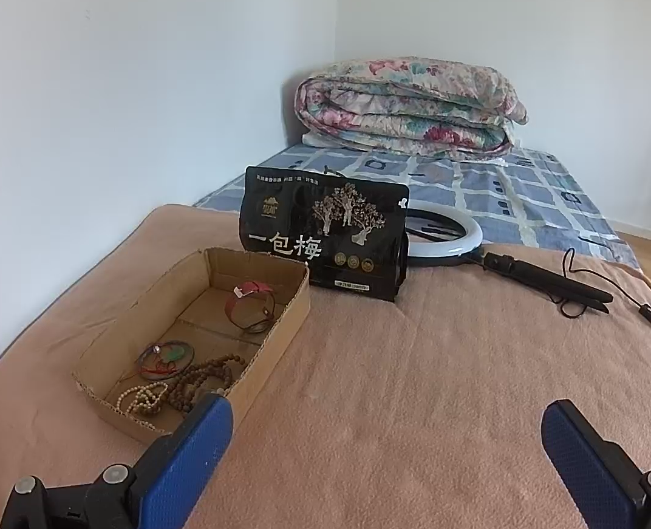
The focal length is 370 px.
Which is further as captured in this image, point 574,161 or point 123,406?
point 574,161

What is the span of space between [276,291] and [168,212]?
37.9 cm

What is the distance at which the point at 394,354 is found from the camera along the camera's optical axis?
39.4cm

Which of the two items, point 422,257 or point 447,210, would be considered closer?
point 422,257

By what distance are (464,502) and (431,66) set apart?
1138mm

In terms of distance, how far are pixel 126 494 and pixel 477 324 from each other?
439 mm

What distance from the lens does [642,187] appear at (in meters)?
1.259

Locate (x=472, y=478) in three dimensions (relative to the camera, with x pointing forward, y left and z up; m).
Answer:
(0.257, -0.117, -0.179)

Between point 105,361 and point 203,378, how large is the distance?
114 millimetres

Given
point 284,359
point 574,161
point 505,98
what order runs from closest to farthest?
1. point 284,359
2. point 505,98
3. point 574,161

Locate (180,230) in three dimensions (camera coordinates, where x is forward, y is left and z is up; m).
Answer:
(0.666, 0.275, 0.066)

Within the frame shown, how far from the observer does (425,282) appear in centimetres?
51.4

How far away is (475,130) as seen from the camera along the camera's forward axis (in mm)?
1068

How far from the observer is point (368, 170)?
990 mm

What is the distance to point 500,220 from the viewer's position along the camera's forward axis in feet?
2.381

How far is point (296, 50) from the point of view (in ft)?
3.805

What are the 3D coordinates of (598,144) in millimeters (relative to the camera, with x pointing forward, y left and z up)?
(1273, -1179, 563)

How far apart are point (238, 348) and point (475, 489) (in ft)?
0.924

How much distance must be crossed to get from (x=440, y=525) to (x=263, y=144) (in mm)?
1098

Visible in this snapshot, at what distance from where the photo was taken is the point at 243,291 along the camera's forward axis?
1.309 feet

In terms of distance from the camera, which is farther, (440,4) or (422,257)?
(440,4)

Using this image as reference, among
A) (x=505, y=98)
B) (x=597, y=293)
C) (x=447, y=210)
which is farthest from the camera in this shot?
(x=505, y=98)

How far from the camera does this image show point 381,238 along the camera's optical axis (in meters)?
0.455
